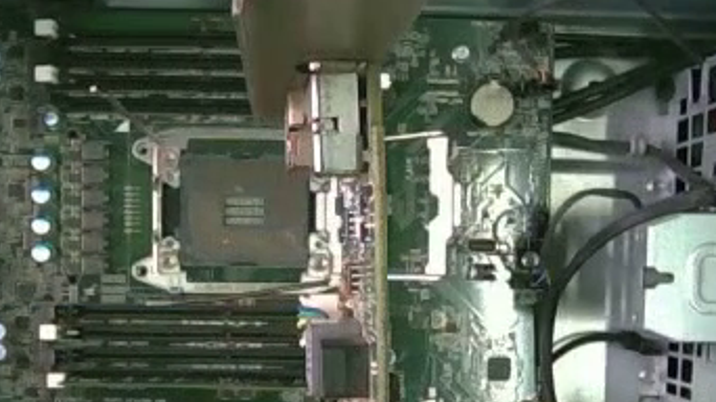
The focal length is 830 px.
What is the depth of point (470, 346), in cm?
38.7
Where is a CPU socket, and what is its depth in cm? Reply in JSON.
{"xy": [237, 227], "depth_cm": 38.0}
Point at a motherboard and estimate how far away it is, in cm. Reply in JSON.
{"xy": [122, 252], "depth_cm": 38.1}
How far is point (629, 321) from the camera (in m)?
0.399
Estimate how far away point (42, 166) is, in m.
0.370
